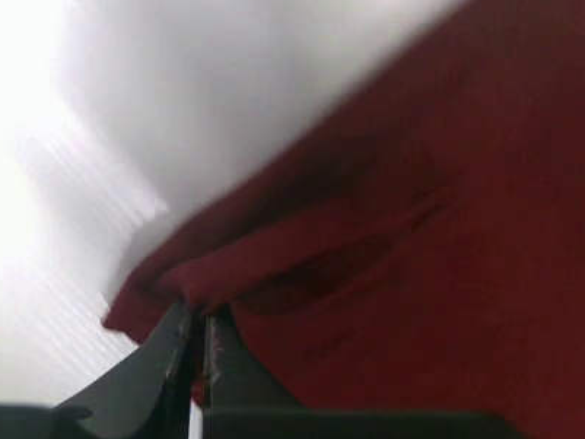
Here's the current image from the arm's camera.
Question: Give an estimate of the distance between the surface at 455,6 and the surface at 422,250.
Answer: About 66 millimetres.

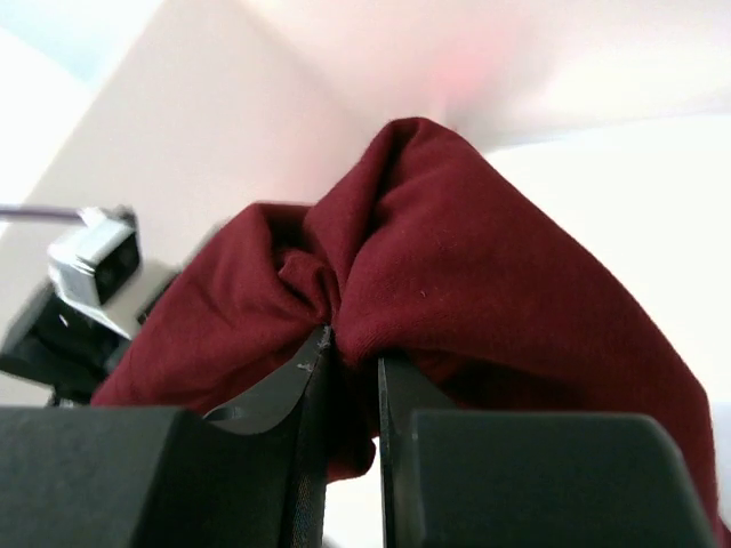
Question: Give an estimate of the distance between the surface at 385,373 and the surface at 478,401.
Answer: About 36 millimetres.

